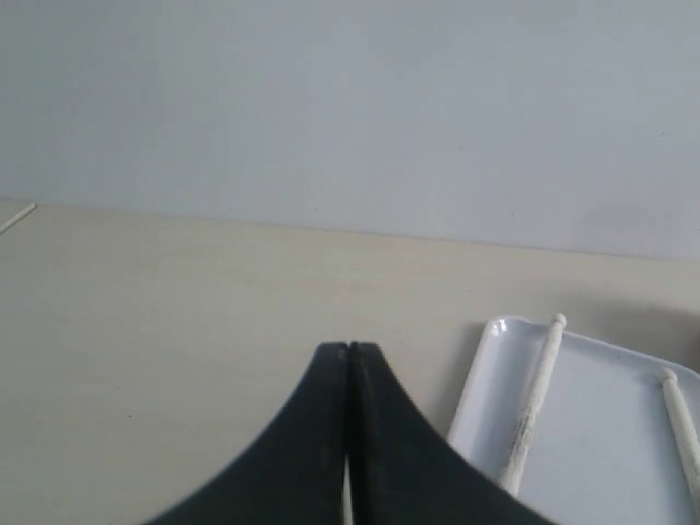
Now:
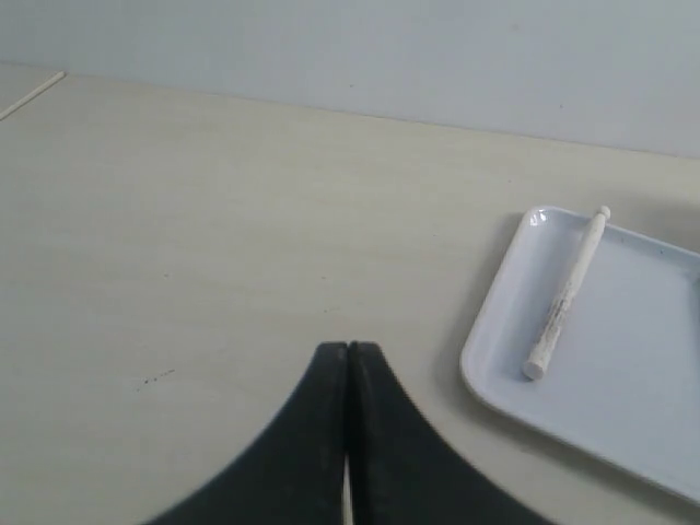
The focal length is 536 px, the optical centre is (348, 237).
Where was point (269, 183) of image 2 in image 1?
[237, 306]
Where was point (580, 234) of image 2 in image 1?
[539, 343]
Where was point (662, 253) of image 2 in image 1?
[619, 357]
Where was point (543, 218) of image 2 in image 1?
[503, 328]
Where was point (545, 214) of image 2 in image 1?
[506, 324]
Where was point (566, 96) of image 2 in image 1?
[515, 206]
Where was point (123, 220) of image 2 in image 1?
[88, 357]
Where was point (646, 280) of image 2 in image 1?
[607, 387]
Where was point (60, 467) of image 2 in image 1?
out of view
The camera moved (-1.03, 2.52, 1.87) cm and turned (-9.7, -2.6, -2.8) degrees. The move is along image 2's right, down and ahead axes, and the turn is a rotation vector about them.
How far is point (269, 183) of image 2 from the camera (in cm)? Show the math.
Match in image 1: (237, 306)
Lens distortion: small
Corrected for the turn = (237, 306) rotated by (9.7, 2.6, 2.8) degrees = (262, 210)
Parallax in y = 210 - 183 = 27 px
Pixels from centre = 210 - 237 = -27 px
Depth = (focal length * move down - pixels from centre * move ahead) / parallax = (536 * 2.52 - (-27) * 1.87) / 27 = (1350.72 - (-50.49)) / 27 = 1401.21 / 27 = 51.9 cm
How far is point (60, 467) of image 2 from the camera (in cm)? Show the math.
Match in image 1: out of view, so can't triangulate
Depth by eye ≈ 27.3 cm
